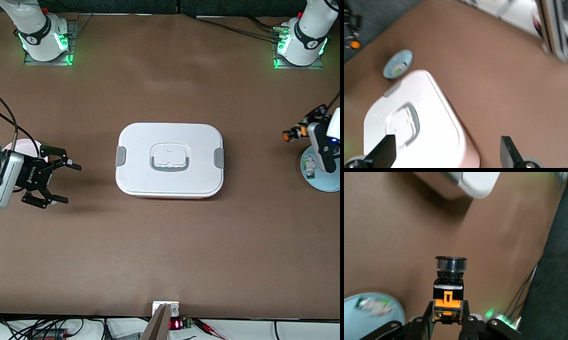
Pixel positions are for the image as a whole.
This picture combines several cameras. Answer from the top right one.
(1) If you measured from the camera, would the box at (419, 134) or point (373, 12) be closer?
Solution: the box at (419, 134)
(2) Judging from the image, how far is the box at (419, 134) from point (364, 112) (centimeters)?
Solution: ~58.7 centimeters
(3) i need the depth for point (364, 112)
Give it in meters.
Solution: ~0.857 meters
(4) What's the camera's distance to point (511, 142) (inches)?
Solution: ~5.3 inches
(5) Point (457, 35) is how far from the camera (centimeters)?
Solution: ~84.1 centimeters
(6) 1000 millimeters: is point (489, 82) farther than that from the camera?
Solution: no
